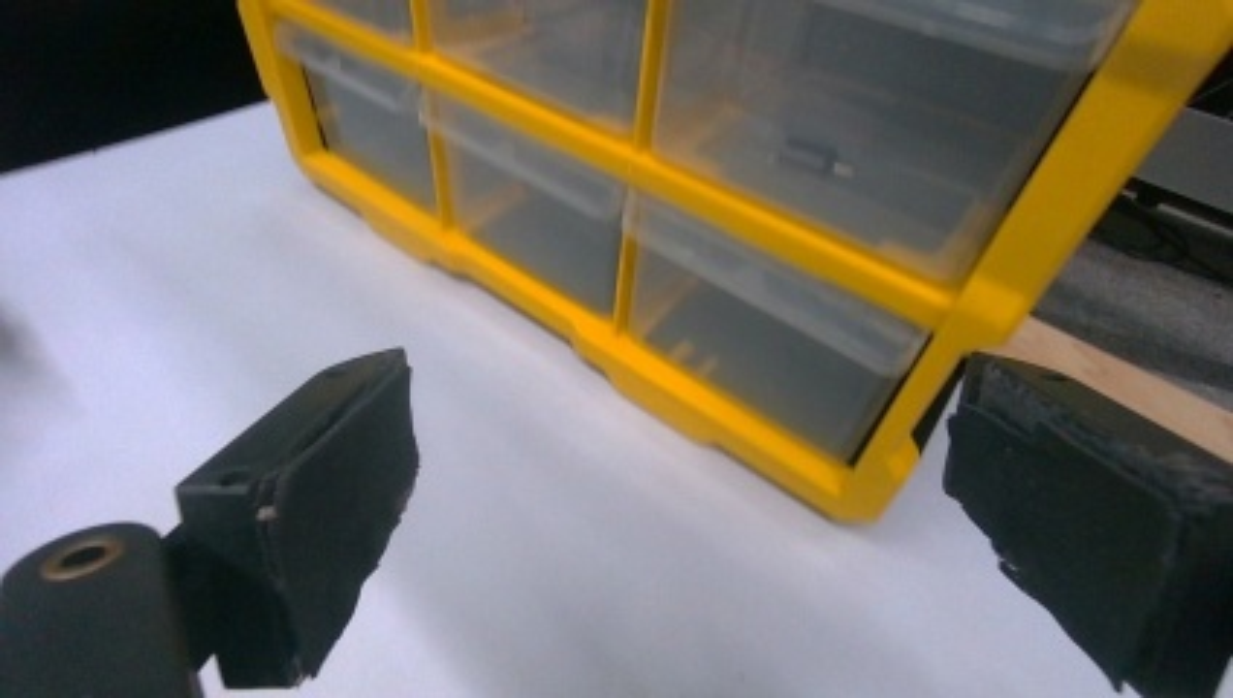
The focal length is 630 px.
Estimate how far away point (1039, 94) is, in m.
0.147
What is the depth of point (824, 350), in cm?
22.6
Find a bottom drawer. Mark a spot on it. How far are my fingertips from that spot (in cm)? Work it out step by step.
Where the fingertips would meet: at (665, 384), depth ≈ 11.2 cm
Bottom drawer: at (795, 347), depth ≈ 23.4 cm
Forward = object depth - fingertip depth = 23.4 - 11.2 = 12.2 cm
Right of the fingertips ≈ 5.8 cm
Down from the fingertips ≈ -0.7 cm
Total distance = sqrt(forward^2 + right^2 + down^2) = sqrt(12.2^2 + 5.8^2 + (-0.7)^2) = 13.5 cm
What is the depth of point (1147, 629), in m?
0.063
